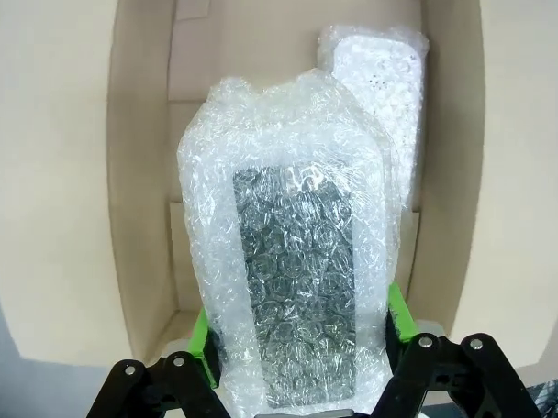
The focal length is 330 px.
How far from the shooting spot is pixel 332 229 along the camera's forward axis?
0.109 meters

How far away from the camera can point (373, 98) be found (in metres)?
0.234

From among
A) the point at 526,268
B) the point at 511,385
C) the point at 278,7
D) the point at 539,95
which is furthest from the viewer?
the point at 278,7

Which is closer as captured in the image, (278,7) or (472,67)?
(472,67)

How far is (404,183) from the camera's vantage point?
24.9 cm

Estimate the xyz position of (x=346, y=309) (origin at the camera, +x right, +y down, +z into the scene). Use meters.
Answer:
(0.025, 0.037, 0.116)

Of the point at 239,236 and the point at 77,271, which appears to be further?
the point at 77,271

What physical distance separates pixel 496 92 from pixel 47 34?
317 mm

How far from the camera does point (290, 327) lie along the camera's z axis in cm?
11.7

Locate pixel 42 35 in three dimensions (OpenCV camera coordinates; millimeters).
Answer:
(-174, -127, 174)

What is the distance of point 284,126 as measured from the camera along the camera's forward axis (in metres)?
0.104

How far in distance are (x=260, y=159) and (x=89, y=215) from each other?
172 mm

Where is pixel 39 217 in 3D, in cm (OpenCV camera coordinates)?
(-17.9, 0.7, 20.4)

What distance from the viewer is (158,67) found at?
0.267m

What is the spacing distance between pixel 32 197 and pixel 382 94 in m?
0.275

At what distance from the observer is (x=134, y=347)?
24.8 centimetres

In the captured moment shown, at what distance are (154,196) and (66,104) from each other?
0.123 meters

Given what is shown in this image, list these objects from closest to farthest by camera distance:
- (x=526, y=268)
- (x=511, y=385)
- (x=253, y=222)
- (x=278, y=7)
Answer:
(x=511, y=385) < (x=253, y=222) < (x=526, y=268) < (x=278, y=7)

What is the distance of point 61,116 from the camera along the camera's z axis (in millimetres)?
193

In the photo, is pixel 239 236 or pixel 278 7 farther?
pixel 278 7

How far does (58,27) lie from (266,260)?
224mm

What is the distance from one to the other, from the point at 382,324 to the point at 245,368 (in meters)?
0.057

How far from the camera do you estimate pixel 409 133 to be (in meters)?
0.239
